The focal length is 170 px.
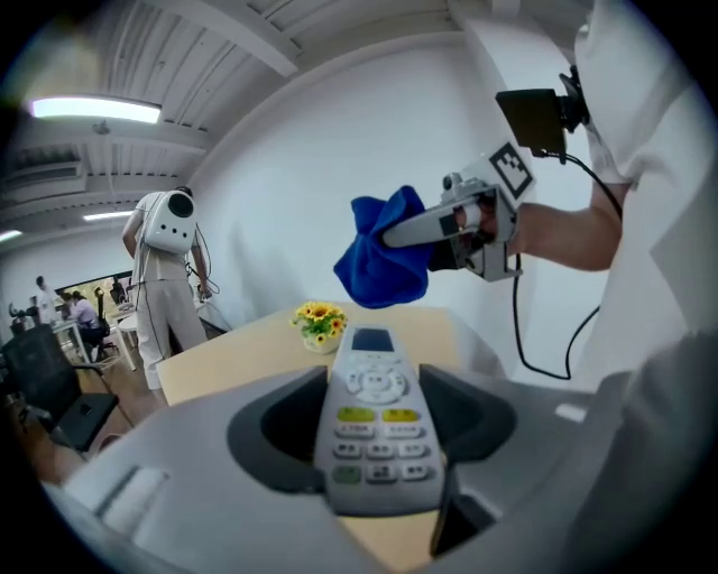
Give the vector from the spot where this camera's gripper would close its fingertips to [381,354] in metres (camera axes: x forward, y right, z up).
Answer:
(0.006, 0.006, 0.002)

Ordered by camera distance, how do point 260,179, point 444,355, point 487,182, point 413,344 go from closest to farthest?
point 487,182 < point 444,355 < point 413,344 < point 260,179

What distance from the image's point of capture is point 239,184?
1298 millimetres

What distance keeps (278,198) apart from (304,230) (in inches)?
14.76

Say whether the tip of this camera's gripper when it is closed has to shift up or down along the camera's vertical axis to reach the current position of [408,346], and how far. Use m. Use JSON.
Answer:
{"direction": "down", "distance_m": 0.165}

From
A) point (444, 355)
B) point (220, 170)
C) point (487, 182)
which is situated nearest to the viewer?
point (487, 182)

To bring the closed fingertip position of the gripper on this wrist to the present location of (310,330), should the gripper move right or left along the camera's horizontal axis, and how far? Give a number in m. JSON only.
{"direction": "left", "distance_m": 0.173}

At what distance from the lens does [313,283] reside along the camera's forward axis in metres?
1.152

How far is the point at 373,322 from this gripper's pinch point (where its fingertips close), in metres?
0.666

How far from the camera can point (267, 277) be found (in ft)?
4.398

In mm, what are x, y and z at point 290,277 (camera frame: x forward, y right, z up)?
(1233, -557, 45)

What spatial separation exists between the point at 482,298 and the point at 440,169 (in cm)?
70.4

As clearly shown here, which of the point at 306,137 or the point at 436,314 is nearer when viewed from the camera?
the point at 436,314

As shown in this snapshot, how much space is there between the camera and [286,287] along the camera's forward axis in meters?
1.268

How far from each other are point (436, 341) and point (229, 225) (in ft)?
6.794

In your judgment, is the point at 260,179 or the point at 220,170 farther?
the point at 220,170

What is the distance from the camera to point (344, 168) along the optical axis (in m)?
0.906

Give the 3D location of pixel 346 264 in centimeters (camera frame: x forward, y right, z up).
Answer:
(20.4, -2.0, 2.4)

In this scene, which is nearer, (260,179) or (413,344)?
(413,344)

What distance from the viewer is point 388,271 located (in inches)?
7.02

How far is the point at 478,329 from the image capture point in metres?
0.805

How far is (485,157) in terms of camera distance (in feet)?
0.414

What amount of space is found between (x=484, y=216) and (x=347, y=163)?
101.7 cm

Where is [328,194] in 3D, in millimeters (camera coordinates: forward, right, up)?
(982, -218, 562)

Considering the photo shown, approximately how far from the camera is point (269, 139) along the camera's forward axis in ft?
3.501

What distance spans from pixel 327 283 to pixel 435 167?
0.936 meters

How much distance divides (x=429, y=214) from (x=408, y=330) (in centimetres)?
59.4
